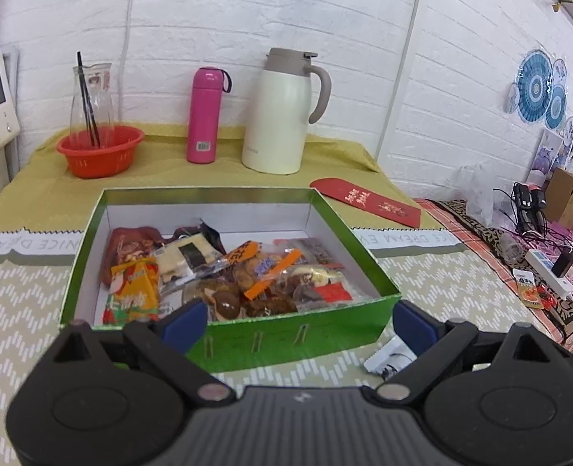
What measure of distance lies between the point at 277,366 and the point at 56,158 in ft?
2.070

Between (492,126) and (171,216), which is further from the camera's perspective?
(492,126)

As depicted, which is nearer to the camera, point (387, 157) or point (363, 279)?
point (363, 279)

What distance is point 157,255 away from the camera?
0.292m

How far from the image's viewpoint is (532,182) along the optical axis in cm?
106.6

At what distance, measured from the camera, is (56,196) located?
40.4 centimetres

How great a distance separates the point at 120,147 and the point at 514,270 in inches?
35.04

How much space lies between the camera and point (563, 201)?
37.91 inches

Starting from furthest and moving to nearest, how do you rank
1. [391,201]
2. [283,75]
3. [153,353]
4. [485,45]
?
[485,45] > [391,201] > [283,75] > [153,353]

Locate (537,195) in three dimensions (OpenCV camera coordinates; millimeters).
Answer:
(979, -142, 894)

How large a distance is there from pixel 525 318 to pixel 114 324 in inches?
20.30

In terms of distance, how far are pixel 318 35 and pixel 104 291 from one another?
2.137ft

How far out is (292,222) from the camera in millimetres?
426

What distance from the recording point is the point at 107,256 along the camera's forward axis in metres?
0.299

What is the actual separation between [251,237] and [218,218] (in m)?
0.051

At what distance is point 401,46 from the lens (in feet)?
2.101

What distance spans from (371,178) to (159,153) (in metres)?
0.490

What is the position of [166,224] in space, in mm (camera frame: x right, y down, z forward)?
(-151, -10, 365)

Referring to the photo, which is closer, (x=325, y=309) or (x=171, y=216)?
(x=325, y=309)

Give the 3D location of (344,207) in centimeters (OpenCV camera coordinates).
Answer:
(10.3, -4.6, 54.2)

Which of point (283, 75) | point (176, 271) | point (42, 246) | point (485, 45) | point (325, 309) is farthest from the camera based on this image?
point (485, 45)

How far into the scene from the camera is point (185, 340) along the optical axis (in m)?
0.114

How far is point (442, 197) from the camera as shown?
0.961m
